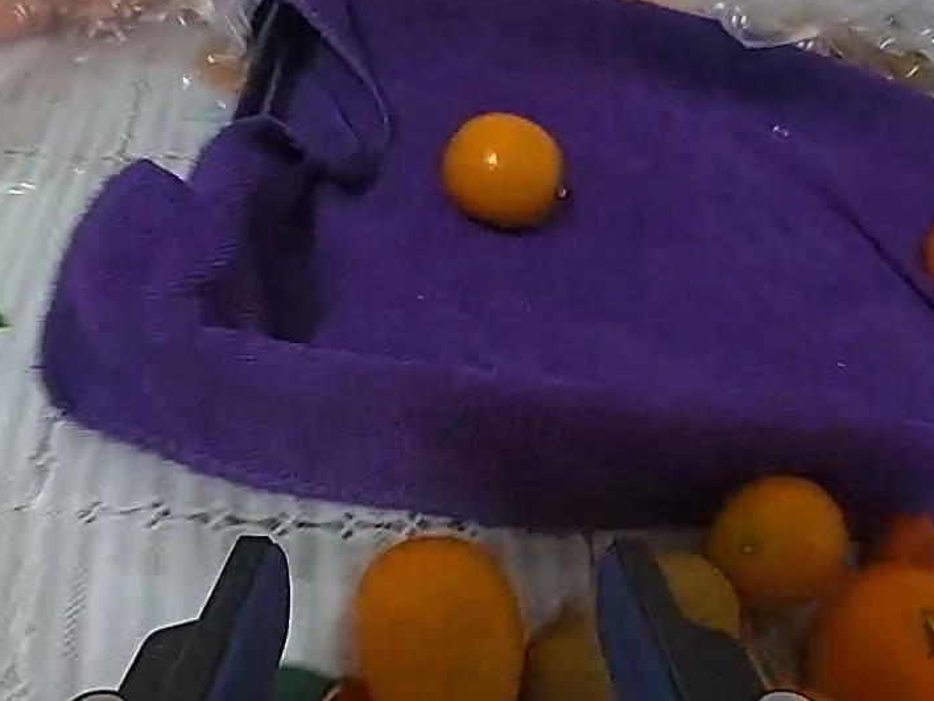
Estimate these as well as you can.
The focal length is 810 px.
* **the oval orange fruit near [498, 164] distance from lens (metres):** 0.218
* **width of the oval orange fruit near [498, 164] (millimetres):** 34
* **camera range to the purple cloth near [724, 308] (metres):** 0.234
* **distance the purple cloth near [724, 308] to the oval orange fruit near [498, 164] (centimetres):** 8.1
